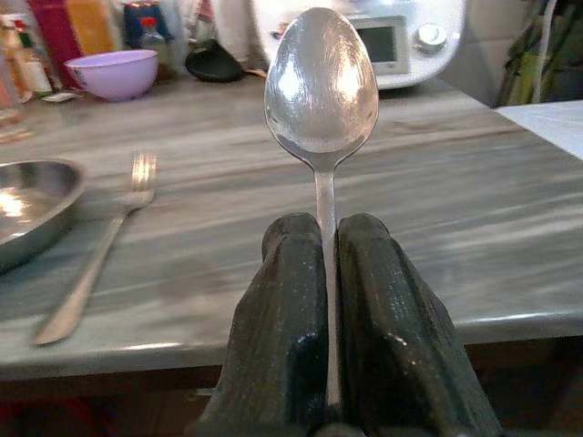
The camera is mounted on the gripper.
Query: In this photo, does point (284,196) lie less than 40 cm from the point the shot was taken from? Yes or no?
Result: Yes.
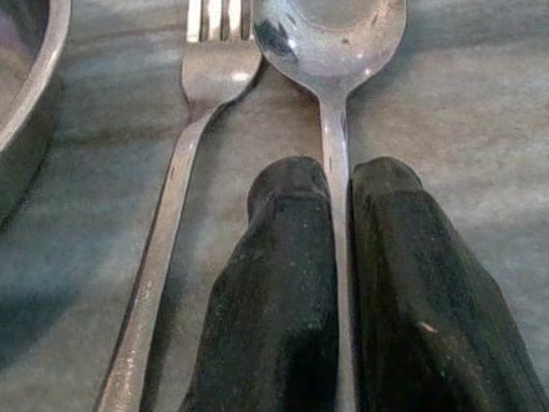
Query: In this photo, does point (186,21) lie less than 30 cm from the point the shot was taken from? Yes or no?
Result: Yes.
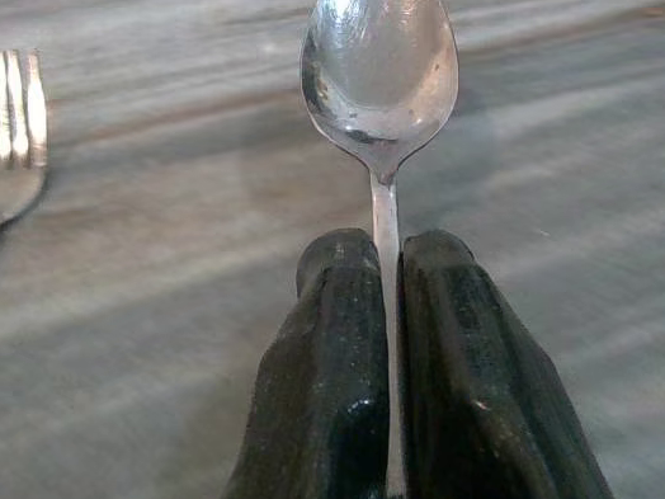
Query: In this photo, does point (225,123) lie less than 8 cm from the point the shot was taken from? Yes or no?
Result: No.
